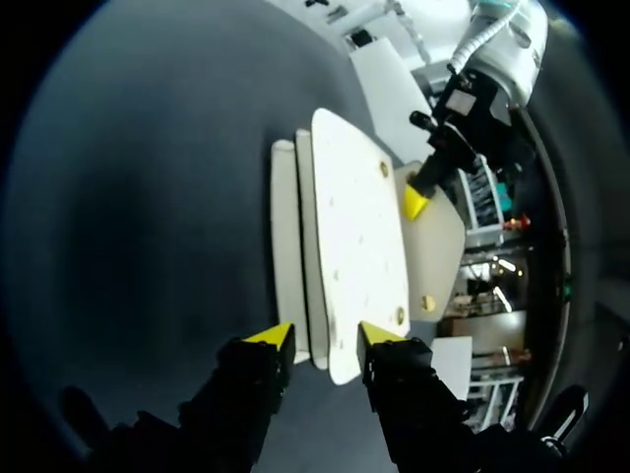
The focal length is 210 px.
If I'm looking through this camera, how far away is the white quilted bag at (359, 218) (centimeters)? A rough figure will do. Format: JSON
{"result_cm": 16}
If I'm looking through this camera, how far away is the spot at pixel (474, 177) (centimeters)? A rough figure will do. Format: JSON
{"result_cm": 200}
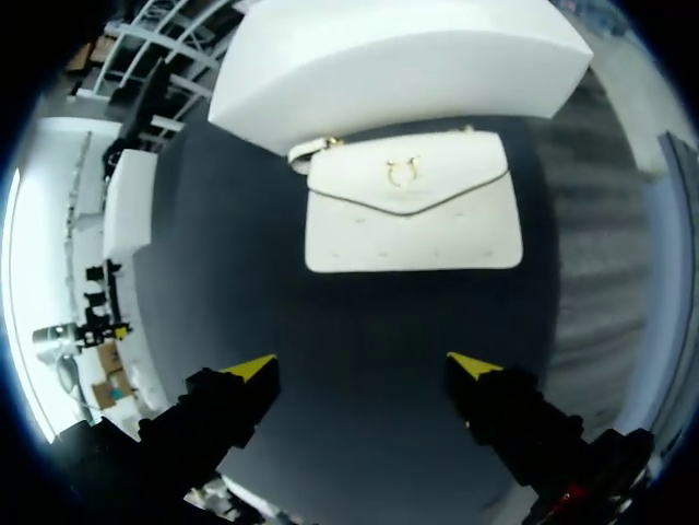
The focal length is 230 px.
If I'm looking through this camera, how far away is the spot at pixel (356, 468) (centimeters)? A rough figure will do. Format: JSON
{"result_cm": 31}
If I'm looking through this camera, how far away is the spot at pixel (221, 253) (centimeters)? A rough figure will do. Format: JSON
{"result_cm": 36}
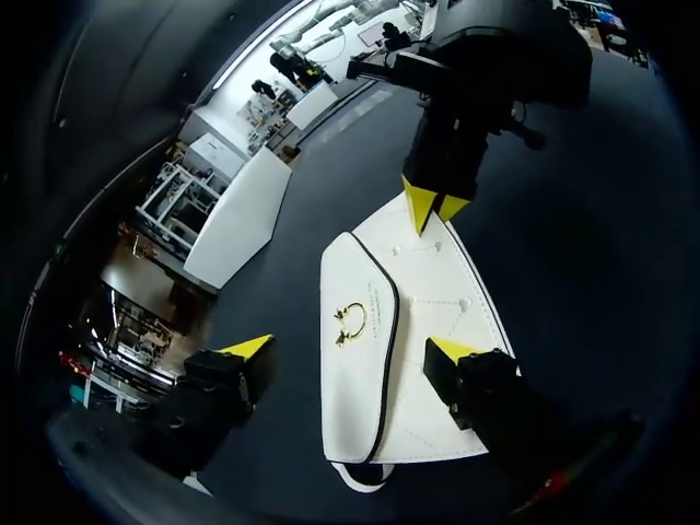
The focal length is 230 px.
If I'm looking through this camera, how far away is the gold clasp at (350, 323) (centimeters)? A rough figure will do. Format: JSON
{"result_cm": 17}
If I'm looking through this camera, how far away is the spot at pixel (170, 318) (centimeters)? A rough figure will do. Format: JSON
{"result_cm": 341}
